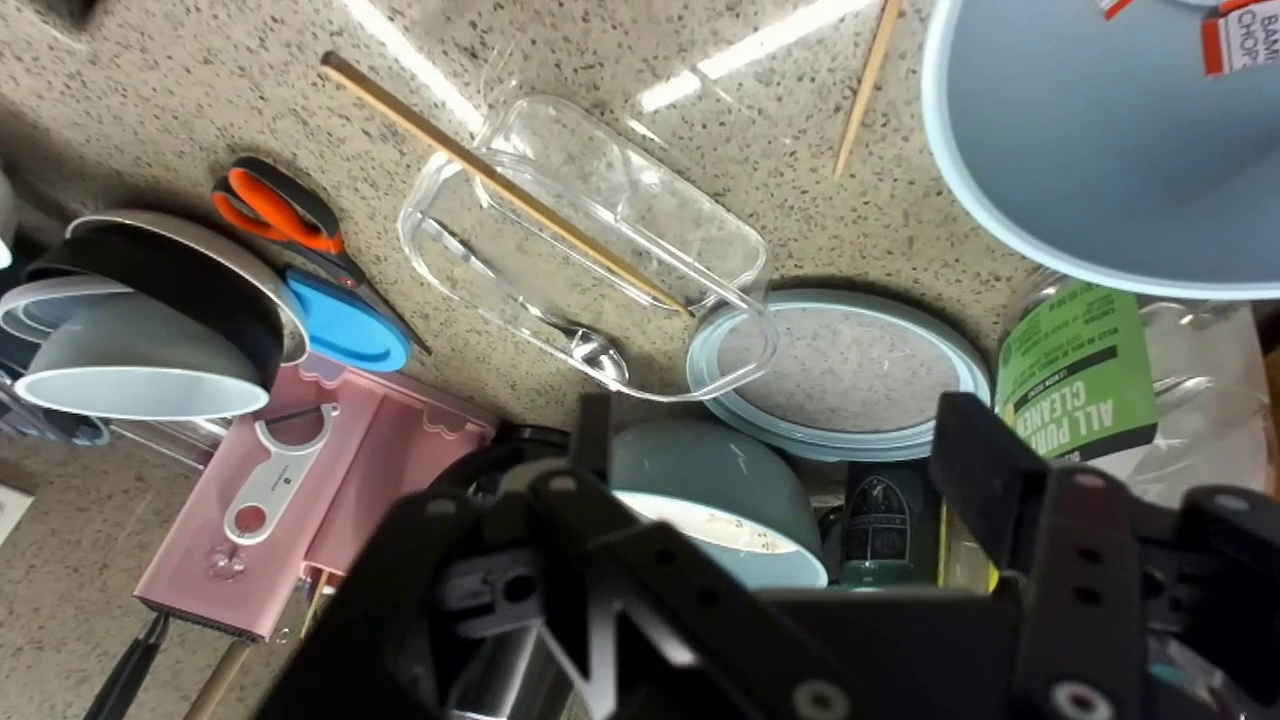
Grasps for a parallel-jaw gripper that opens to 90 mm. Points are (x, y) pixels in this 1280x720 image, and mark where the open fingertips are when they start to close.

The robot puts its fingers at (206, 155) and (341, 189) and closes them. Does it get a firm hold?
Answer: No

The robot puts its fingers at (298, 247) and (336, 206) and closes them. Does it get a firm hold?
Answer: Yes

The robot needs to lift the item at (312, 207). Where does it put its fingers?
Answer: [[211, 177], [349, 233]]

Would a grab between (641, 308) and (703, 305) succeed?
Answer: No

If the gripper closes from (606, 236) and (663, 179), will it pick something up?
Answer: No

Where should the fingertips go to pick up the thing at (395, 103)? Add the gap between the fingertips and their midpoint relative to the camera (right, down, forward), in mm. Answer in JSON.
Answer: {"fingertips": [[459, 131], [539, 145]], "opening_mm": 37, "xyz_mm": [-63, -97, 318]}

